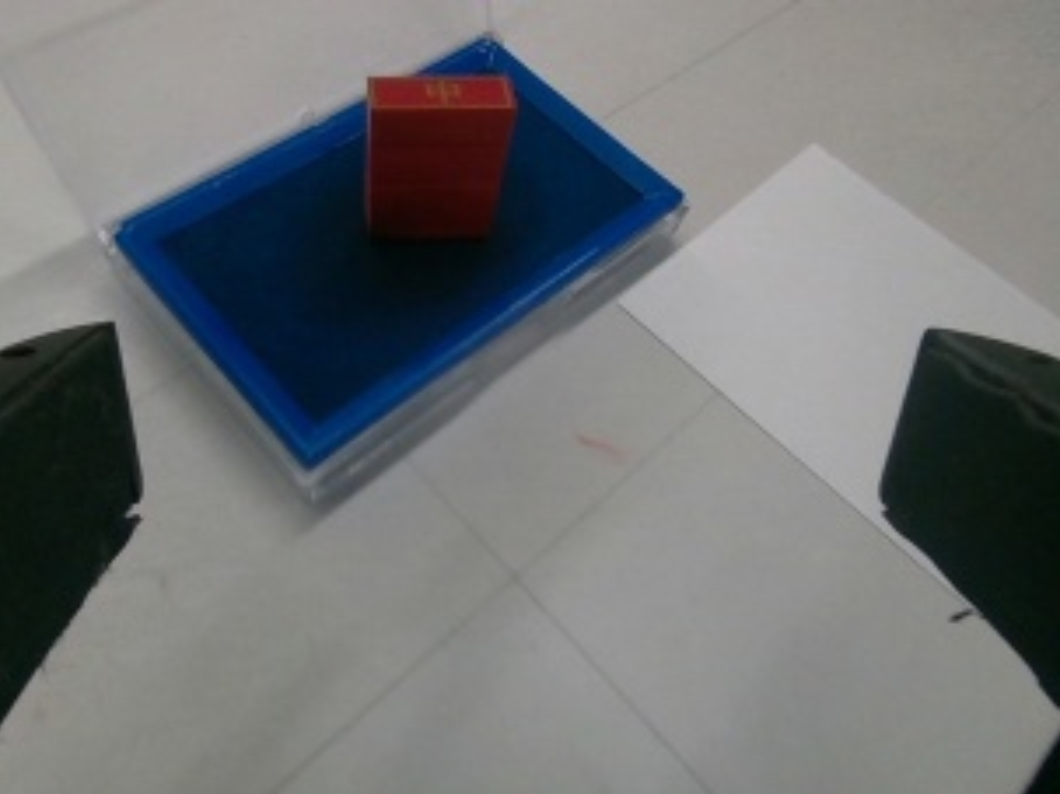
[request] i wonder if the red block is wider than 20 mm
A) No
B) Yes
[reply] B)
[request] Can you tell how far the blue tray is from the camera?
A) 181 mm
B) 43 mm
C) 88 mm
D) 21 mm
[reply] A)
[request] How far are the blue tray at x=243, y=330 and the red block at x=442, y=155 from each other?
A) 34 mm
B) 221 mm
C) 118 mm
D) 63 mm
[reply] D)
